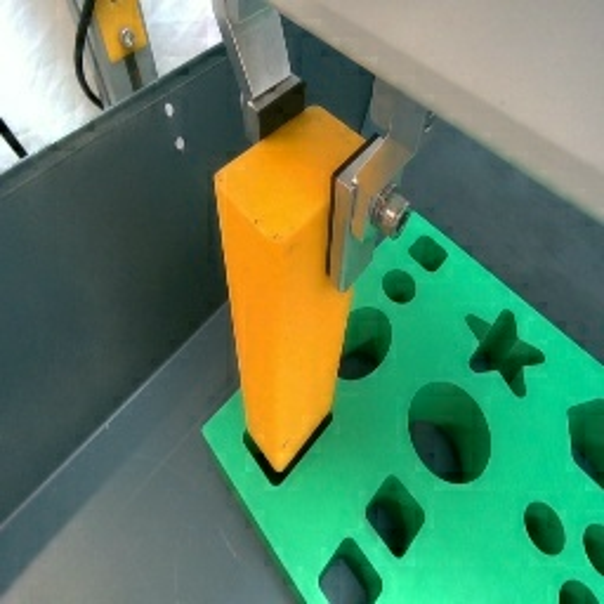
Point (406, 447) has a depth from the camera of 23.2 centimetres.
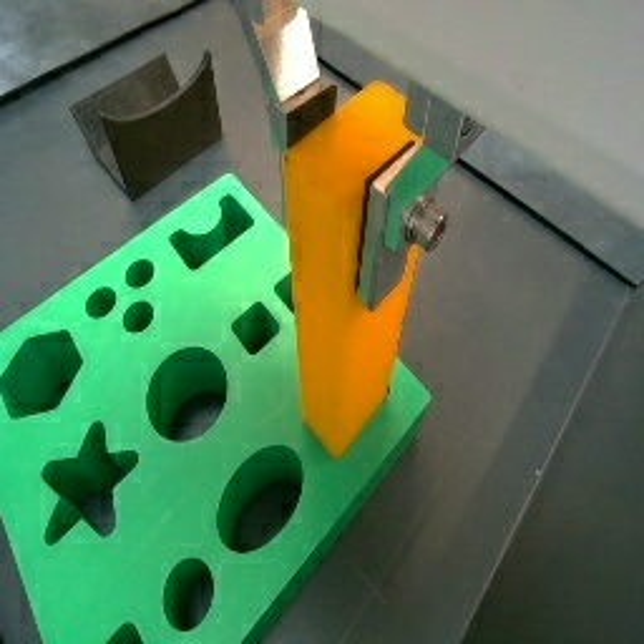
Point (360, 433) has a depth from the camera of 24.6 centimetres.
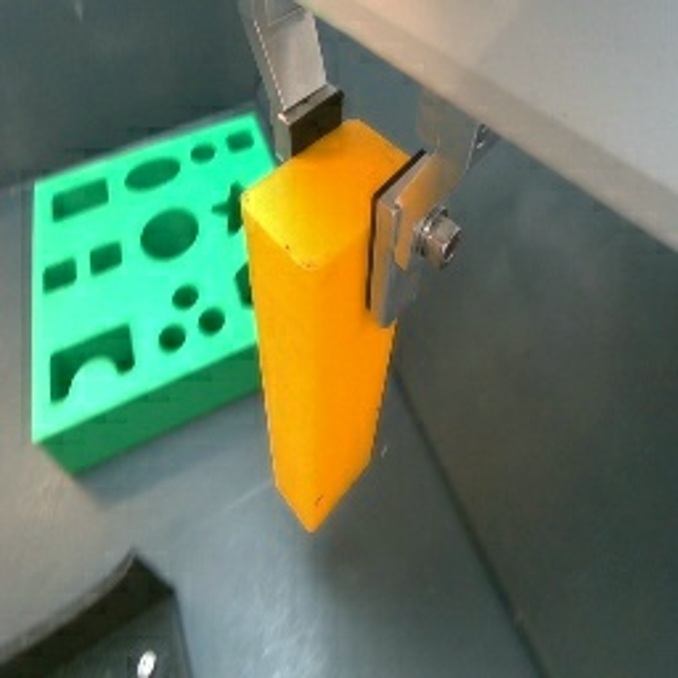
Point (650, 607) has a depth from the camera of 22.5 centimetres.
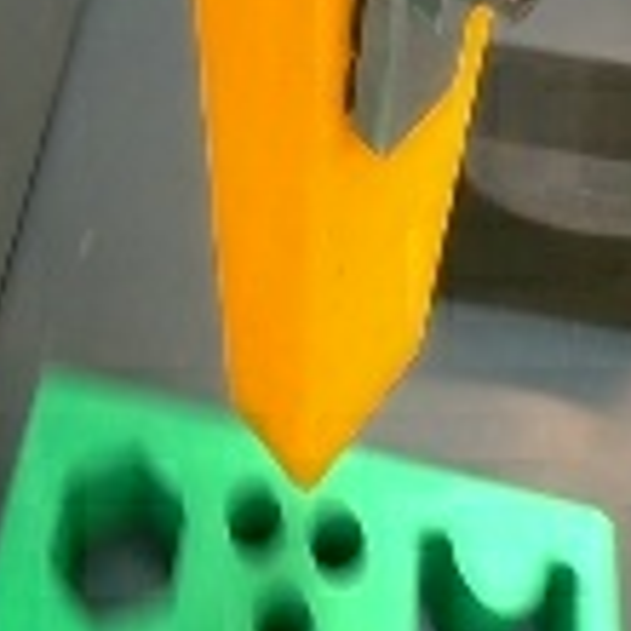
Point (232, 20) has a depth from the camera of 13.7 centimetres.
